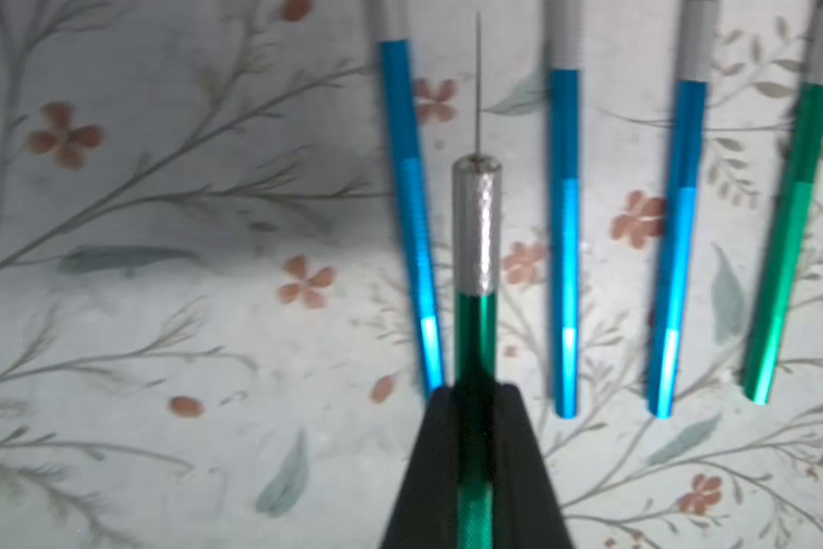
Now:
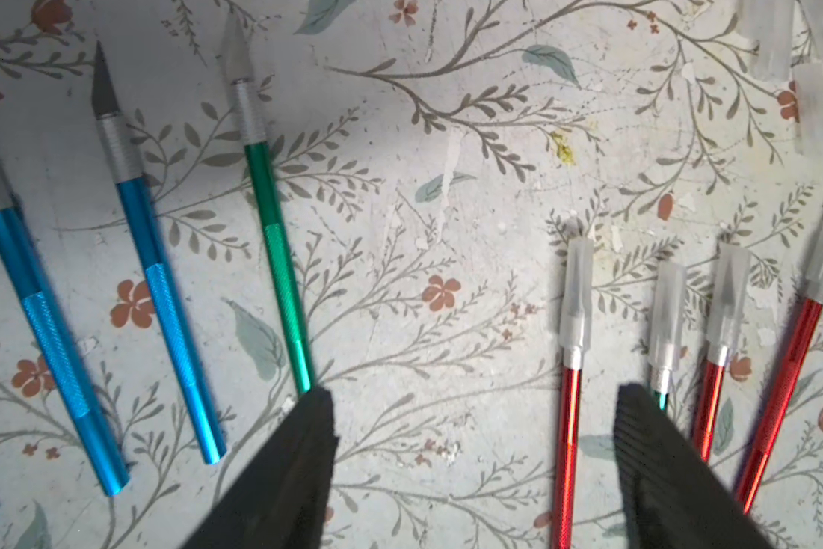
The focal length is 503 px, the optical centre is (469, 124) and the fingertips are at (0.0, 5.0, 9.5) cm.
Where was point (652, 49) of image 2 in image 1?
out of view
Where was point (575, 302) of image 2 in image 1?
out of view
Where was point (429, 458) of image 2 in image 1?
[818, 474]
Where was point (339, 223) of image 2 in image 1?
out of view
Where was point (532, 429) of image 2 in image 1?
out of view
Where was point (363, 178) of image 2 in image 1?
out of view
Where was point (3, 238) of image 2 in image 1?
[565, 104]
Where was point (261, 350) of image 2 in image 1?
[725, 311]
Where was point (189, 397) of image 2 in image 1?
[664, 337]
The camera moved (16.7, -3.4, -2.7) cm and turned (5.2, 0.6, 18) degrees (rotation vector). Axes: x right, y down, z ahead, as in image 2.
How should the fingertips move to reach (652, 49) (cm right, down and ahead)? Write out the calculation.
Same point in image 1: out of view, so can't triangulate
Depth: about 21.4 cm
Right of the camera: about 7.8 cm
Down from the camera: about -3.0 cm
From the fingertips = (right, down, depth) - fingertips = (7.8, -3.0, 21.4) - (0.0, 5.0, 9.5) = (7.8, -8.0, 11.9) cm
Would the fingertips close on that exact spot? no
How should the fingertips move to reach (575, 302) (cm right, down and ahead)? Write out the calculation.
Same point in image 1: out of view, so can't triangulate
Depth: about 19.5 cm
Right of the camera: about 4.1 cm
Down from the camera: about 6.4 cm
From the fingertips = (right, down, depth) - fingertips = (4.1, 6.4, 19.5) - (0.0, 5.0, 9.5) = (4.1, 1.4, 10.0) cm
Would the fingertips close on that exact spot? no
